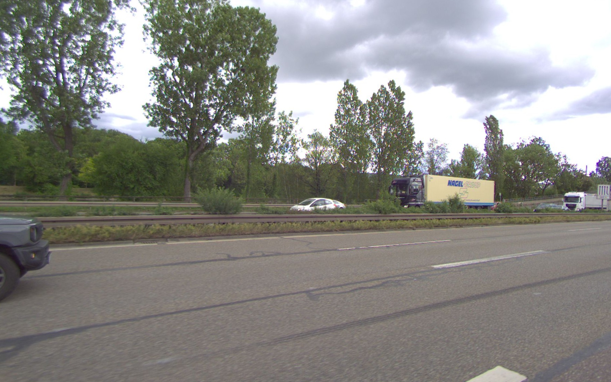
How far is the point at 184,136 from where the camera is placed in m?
36.7

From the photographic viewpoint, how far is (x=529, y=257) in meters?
8.98

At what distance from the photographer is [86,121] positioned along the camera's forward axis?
95.2ft

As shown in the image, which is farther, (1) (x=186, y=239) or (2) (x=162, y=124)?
(2) (x=162, y=124)

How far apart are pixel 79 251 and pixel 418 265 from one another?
830 centimetres

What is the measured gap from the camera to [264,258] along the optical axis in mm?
8080

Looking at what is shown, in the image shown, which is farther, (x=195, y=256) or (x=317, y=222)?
(x=317, y=222)

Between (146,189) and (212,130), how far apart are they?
29.8 feet

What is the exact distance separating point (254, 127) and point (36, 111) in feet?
69.9

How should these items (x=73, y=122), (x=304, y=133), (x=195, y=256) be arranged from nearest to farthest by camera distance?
(x=195, y=256)
(x=73, y=122)
(x=304, y=133)

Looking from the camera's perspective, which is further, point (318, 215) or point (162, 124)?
point (162, 124)

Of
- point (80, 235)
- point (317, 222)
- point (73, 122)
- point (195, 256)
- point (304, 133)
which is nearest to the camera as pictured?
point (195, 256)

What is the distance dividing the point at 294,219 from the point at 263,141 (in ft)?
94.9

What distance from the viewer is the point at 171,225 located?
37.2ft

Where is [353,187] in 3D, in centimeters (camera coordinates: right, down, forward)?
(847, -61, 6108)

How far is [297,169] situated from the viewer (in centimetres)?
4730

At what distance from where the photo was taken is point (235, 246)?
9941 millimetres

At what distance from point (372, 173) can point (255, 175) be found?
22.3 m

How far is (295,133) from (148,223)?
3663cm

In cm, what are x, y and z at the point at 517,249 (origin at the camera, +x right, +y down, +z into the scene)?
(656, 173, 1060)

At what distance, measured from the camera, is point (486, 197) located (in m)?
41.5

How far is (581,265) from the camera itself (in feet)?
26.3

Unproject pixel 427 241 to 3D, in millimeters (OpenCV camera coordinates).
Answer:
(4309, 1717, 12060)
